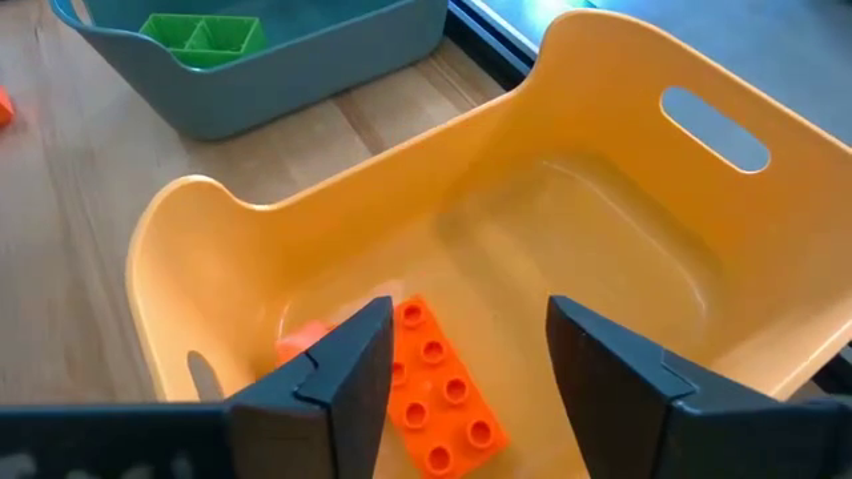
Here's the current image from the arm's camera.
> Is the left half of the image free of the part of the orange bin near column 626, row 253?
Yes.
> If the robot kept only the right half of the image, would the part of the orange bin near column 626, row 253 still be visible?
Yes.
